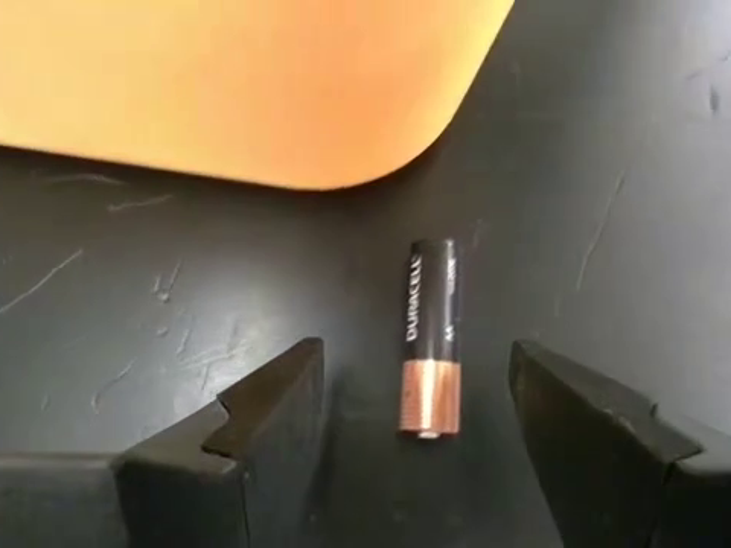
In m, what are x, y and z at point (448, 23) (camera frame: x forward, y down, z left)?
(0.164, -0.084, -0.028)

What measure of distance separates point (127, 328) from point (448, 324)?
3.53 inches

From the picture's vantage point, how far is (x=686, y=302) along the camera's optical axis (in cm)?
14.4

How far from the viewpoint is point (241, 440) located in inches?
2.49

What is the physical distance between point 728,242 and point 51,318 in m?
0.204

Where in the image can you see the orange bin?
[186,76]

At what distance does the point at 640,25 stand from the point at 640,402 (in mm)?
166

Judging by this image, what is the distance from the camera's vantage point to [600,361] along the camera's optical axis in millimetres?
137

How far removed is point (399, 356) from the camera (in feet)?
0.447

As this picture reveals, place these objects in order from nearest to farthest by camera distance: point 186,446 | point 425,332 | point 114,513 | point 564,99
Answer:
point 114,513
point 186,446
point 425,332
point 564,99

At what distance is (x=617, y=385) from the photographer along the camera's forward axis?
0.260 ft

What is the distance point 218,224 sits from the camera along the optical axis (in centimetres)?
14.9

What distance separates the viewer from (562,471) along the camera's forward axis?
8.1cm

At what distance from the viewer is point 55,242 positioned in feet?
0.481

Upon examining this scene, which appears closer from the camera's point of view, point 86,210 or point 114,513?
point 114,513

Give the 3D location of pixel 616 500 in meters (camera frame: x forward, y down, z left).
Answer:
(0.066, 0.031, -0.034)

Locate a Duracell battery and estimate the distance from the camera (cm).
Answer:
(431,335), 13.2 cm

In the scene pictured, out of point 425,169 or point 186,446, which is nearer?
point 186,446

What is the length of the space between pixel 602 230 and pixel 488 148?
0.146 feet
